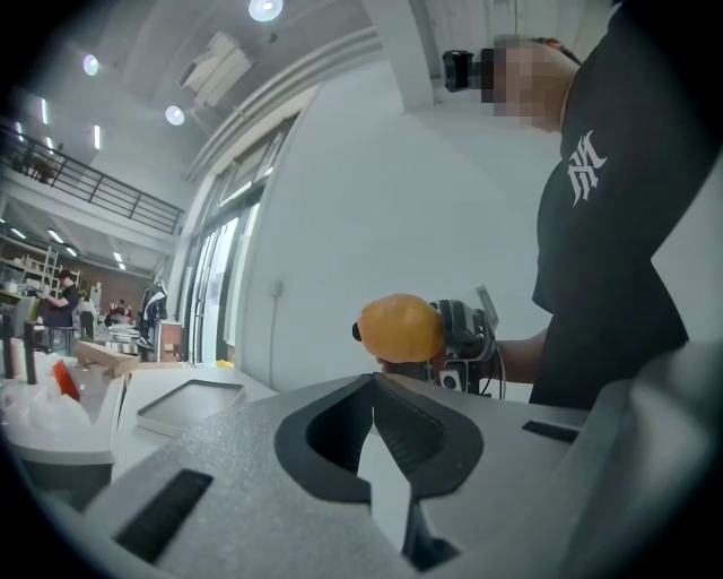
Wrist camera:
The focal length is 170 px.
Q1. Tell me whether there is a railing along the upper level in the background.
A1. Yes, there is.

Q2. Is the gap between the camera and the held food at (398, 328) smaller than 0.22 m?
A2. Yes.

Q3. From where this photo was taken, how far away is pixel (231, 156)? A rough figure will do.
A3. Roughly 3.2 m.

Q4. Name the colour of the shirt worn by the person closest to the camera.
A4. The shirt is black.

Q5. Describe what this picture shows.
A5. A fisheye view over a grey gripper with black jaws shows a person in a dark shirt holding a rounded yellow-orange object near a white wall, with a busy workshop and other people in the background on the left.

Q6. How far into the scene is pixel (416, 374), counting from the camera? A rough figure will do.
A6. Roughly 0.2 m.

